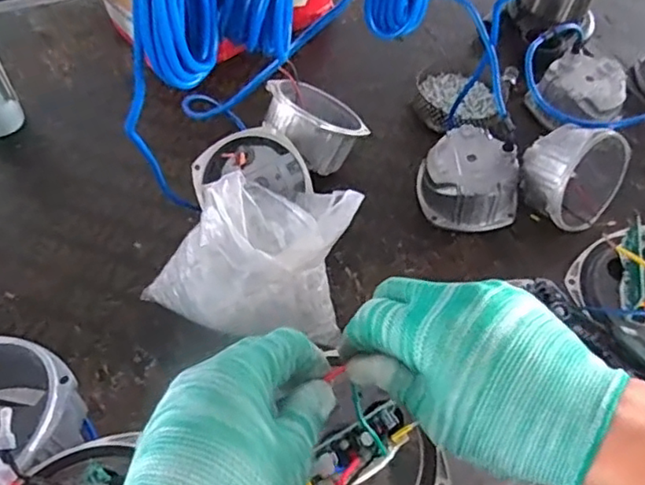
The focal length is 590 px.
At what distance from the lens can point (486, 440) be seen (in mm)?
272

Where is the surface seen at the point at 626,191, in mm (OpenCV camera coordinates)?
(426, -71, 833)

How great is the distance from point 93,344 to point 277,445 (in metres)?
0.48

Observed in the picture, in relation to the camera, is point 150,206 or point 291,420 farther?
point 150,206

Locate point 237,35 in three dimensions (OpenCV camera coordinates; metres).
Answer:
(-0.075, -0.181, 0.520)

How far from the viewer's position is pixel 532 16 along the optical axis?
3.405 ft

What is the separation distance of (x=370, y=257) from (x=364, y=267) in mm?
18

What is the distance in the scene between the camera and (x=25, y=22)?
3.354ft

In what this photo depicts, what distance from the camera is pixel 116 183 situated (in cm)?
82.5

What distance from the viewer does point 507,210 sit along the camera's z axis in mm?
791

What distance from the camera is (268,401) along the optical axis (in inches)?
11.23

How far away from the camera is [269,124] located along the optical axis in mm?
797

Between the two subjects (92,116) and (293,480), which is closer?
(293,480)

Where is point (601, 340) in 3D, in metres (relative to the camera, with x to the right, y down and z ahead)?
(0.208, 0.073, 0.442)

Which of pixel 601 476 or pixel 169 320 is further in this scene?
pixel 169 320

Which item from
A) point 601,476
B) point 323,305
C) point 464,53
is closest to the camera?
point 601,476

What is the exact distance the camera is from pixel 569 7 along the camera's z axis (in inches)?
39.79

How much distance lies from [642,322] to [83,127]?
77.0cm

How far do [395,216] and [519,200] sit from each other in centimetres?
17.6

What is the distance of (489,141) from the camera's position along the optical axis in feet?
2.60

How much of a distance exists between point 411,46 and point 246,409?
924 millimetres

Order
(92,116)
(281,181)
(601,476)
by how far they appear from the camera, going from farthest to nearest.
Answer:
(92,116), (281,181), (601,476)

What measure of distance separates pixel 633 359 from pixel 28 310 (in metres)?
0.63
